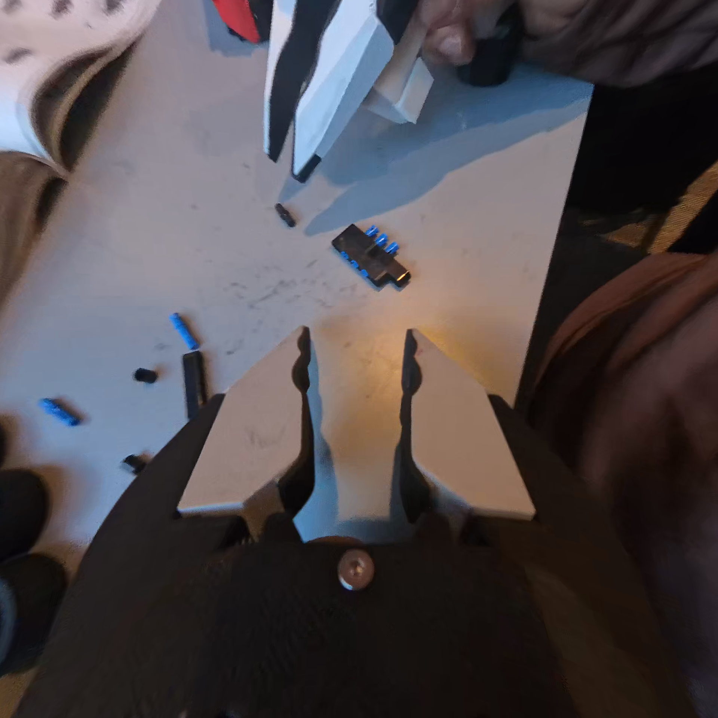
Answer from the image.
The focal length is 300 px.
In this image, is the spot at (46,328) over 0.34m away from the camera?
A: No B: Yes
A
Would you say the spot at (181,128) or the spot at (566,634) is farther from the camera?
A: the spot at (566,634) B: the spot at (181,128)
B
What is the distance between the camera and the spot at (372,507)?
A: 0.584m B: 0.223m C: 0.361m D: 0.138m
D
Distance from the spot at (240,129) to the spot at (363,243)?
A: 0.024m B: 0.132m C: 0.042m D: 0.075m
B
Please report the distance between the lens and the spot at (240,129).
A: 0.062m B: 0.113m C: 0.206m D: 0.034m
C
